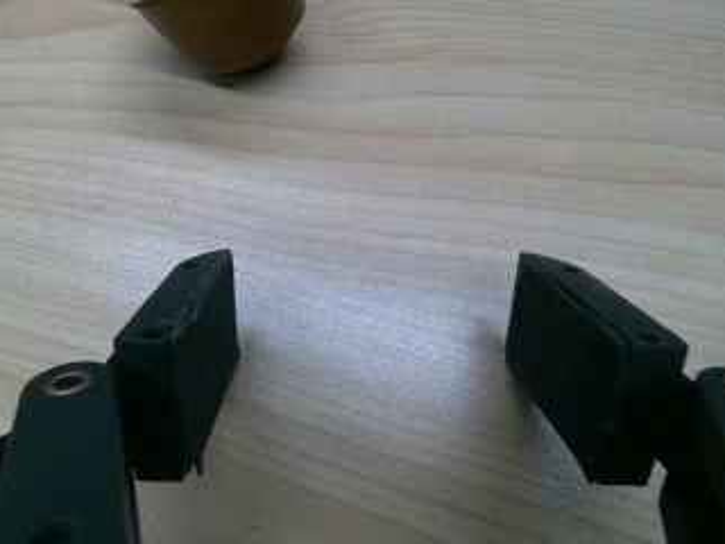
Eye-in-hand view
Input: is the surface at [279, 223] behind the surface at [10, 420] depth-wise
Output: Yes
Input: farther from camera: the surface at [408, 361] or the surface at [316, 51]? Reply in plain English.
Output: It would be the surface at [316, 51].
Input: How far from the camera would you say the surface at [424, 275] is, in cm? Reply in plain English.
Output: It's 11.8 cm away.
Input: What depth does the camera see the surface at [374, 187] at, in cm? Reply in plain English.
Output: 13.0 cm or so.
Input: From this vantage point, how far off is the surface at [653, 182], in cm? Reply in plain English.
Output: It's about 13.6 cm away.
